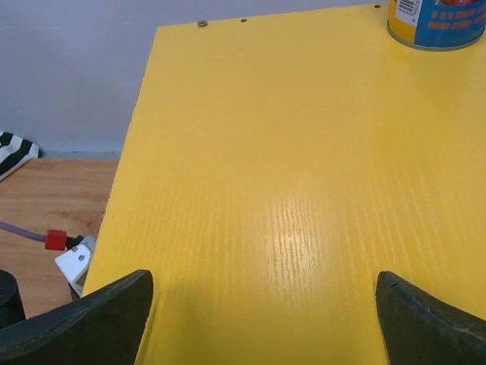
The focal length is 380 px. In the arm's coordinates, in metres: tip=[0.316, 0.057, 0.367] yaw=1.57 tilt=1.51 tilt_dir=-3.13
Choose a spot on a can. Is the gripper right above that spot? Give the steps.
Can: pixel (428, 24)
Spot straight below the gripper: (264, 289)
Error right in the image ≈ 0.100 m
Error up in the image ≈ 0.168 m
Image right, in the arm's axes = (cos(yaw), sin(yaw)) = (cos(1.57), sin(1.57)) = (0.001, 1.000)
Image up, in the arm's axes = (-sin(yaw), cos(yaw)) = (-1.000, 0.001)
Move = error right × image right + error up × image up = 0.100 × (0.001, 1.000) + 0.168 × (-1.000, 0.001) = (-0.168, 0.100) m
New position = tip + move = (0.316, 0.057) + (-0.168, 0.100) = (0.148, 0.157) m
Distance to move = √((-0.168)² + 0.100²) = 0.196 m
Lined up (within 0.02 m)? 0.196 ≥ 0.02, so no
